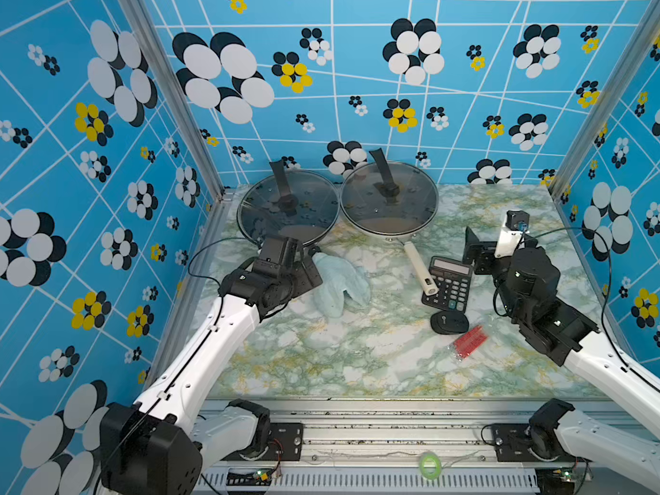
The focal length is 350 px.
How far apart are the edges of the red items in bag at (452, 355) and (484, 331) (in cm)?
10.4
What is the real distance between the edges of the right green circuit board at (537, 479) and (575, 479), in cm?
7.3
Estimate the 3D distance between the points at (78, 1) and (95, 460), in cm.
90.2
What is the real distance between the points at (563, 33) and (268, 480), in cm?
120.9
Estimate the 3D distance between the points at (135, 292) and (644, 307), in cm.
125.4
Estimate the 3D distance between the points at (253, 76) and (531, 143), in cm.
85.9
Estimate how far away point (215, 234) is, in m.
1.137
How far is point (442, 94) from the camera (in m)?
0.990
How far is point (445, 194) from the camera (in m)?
1.226
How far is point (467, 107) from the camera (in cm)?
103.3
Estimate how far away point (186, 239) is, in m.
1.115
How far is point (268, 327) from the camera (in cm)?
92.3
